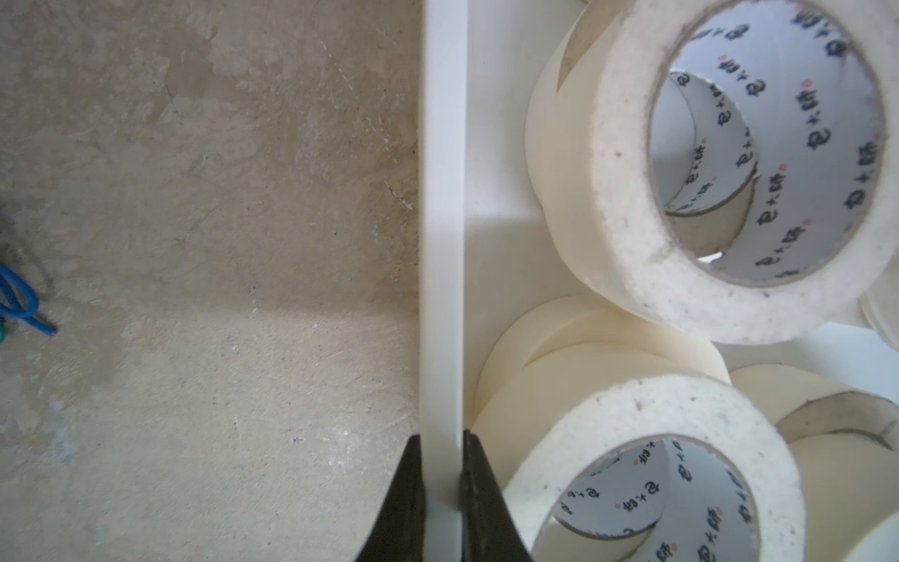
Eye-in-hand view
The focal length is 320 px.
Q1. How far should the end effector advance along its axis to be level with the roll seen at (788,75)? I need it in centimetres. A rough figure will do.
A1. 7 cm

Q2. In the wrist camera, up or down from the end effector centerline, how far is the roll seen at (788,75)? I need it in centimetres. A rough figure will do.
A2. 10 cm up

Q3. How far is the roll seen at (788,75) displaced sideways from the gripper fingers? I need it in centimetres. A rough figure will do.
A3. 12 cm right

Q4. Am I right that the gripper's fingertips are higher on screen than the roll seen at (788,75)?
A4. no

